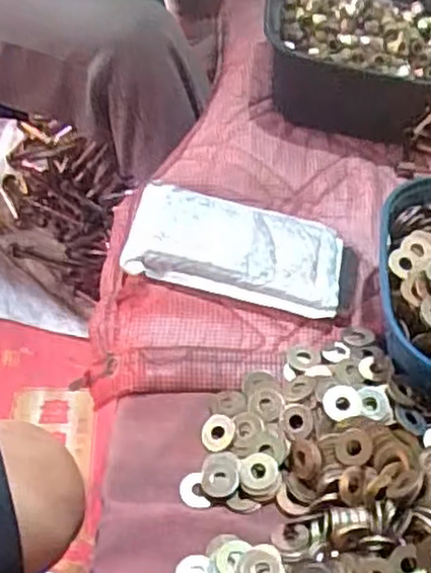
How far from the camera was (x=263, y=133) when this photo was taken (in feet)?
2.196

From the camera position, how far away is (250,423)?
0.504 m

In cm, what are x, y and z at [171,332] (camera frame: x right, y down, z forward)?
(-3.1, 3.3, 53.8)

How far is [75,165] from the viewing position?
3.918 ft

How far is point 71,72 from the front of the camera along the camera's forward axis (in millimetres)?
807

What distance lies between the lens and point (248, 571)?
1.425ft

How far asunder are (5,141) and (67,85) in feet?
1.570

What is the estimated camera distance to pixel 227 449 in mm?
496

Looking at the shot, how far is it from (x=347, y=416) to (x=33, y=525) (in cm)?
20.7

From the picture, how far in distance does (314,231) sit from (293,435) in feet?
0.603

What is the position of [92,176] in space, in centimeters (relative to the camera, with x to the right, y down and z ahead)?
(-18.7, -16.8, 118.0)

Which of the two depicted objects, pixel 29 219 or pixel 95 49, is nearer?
pixel 95 49

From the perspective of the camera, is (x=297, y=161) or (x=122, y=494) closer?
(x=122, y=494)

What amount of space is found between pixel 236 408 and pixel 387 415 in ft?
0.340

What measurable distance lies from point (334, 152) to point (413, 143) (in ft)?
0.257

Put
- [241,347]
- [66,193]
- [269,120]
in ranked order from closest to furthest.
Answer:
[241,347] → [269,120] → [66,193]

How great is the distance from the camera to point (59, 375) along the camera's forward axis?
103.1cm

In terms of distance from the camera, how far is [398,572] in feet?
1.406

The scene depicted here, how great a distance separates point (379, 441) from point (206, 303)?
0.165 metres

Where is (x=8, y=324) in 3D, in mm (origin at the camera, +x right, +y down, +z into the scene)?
(-292, 55, 1078)

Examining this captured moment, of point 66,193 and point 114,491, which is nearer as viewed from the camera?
point 114,491

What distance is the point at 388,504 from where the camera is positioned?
0.453 meters

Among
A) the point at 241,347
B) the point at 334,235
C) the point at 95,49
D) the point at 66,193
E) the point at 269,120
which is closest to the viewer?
the point at 241,347
